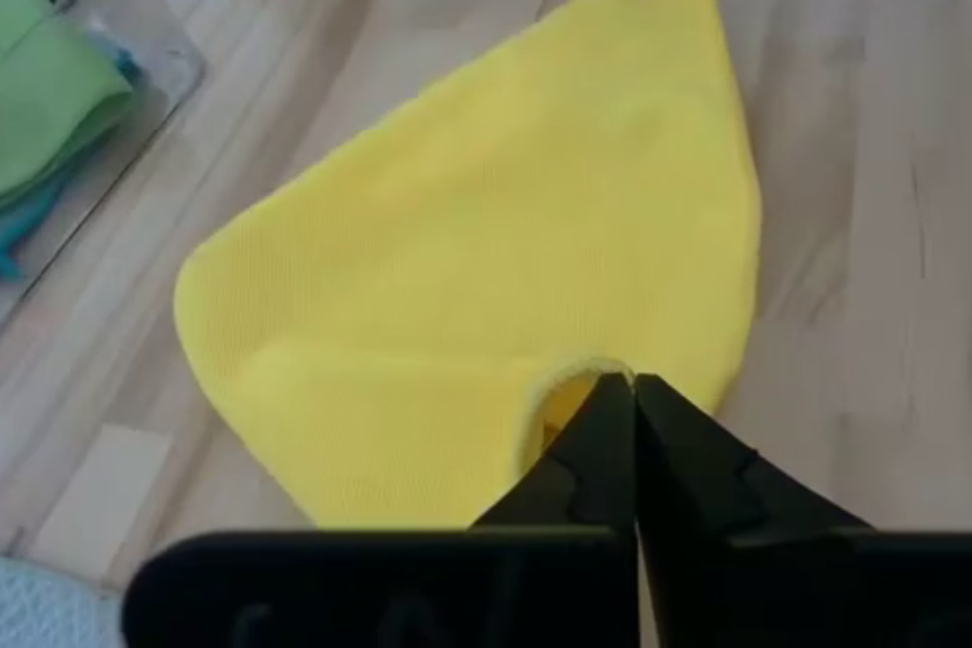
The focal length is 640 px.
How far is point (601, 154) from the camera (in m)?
0.311
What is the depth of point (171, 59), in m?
0.413
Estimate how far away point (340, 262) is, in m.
0.300
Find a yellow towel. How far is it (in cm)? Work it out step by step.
Location: (511, 244)
Opposite edges: (222, 415), (749, 151)
Size in the image = √((749 − 222)² + (415 − 151)²) = 589 px
Actual size ≈ 26.4 cm
Depth = focal length × actual size / size in the image = 640 × 26.4 / 589 = 28.7 cm
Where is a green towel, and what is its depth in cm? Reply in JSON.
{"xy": [40, 91], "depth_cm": 35.2}
